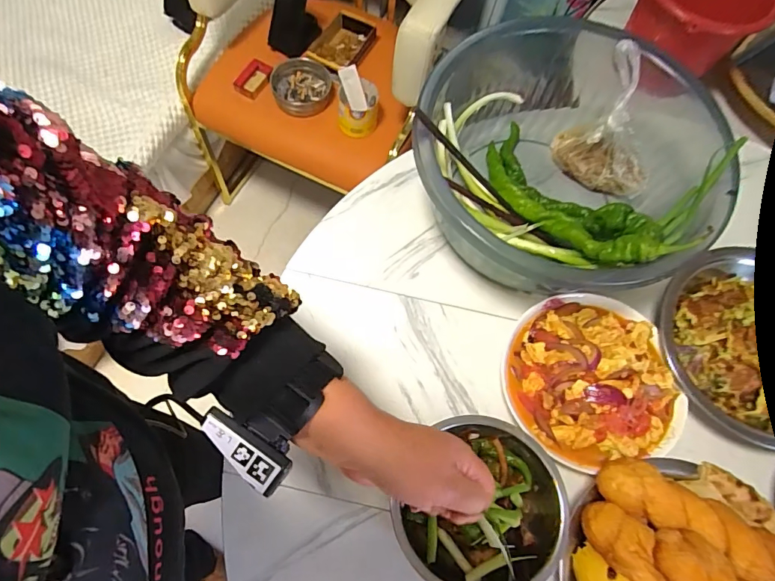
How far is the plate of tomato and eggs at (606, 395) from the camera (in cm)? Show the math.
Edge pixels: (503, 392), (683, 394)
Physical size ≈ 19.9 cm
Size in pixels = √((683 - 503)² + (394 - 392)²) = 180 px
Focal length ≈ 440 px
Depth = focal length × physical size / size in pixels = 440 × 19.9 / 180 = 48.6 cm
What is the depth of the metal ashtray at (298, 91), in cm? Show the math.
Edge pixels: (270, 87), (335, 87)
Physical size ≈ 15.2 cm
Size in pixels = 335 - 270 = 65 px
Depth = focal length × physical size / size in pixels = 440 × 15.2 / 65 = 102.9 cm
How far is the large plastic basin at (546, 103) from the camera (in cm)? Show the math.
Edge pixels: (414, 158), (739, 158)
Physical size ≈ 39.1 cm
Size in pixels = 739 - 414 = 325 px
Depth = focal length × physical size / size in pixels = 440 × 39.1 / 325 = 52.9 cm
